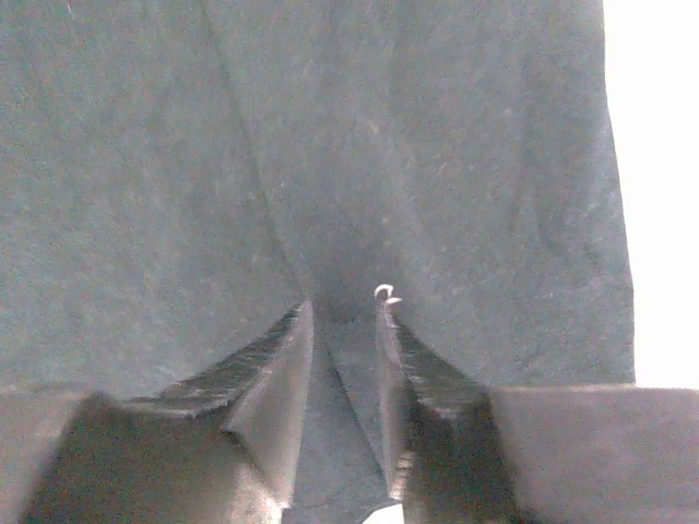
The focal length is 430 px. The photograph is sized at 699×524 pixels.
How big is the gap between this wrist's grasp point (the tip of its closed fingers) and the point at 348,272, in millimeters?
26

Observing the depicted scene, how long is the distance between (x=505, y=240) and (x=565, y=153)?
0.041 meters

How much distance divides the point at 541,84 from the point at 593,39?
0.024 metres

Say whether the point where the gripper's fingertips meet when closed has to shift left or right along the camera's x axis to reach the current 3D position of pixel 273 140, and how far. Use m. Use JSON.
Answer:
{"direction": "left", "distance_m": 0.024}

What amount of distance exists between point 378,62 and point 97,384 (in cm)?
16.4

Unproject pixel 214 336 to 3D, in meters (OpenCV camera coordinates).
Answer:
(-0.058, 0.031, 0.172)

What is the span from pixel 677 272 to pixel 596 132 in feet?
0.282

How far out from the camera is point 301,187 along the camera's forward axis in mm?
156

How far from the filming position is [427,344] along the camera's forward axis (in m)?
0.191

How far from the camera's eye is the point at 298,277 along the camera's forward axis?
16.9 centimetres

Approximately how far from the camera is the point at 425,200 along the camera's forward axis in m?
0.166

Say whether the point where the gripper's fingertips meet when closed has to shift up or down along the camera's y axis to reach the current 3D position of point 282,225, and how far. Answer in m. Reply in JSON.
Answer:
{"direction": "up", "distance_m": 0.031}

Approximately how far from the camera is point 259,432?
78 millimetres

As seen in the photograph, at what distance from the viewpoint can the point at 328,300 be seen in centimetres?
17.5

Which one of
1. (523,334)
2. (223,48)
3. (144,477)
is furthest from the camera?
(523,334)

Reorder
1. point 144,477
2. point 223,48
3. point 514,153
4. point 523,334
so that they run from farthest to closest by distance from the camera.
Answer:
1. point 523,334
2. point 514,153
3. point 223,48
4. point 144,477

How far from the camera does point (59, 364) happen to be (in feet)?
0.542

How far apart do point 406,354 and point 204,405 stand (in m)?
0.047

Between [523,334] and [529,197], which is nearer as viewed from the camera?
[529,197]

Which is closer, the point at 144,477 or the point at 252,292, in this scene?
the point at 144,477

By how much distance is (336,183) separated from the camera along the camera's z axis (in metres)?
0.158

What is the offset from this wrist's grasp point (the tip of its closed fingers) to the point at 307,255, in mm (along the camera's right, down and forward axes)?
(-14, -20, 17)

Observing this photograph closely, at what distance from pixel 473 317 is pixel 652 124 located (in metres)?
0.106

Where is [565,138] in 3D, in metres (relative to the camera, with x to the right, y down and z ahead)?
(0.081, -0.047, 0.167)

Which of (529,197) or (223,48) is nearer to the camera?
(223,48)

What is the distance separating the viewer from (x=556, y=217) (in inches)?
7.03

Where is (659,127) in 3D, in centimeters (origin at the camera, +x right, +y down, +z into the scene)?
(12.2, -5.4, 17.2)
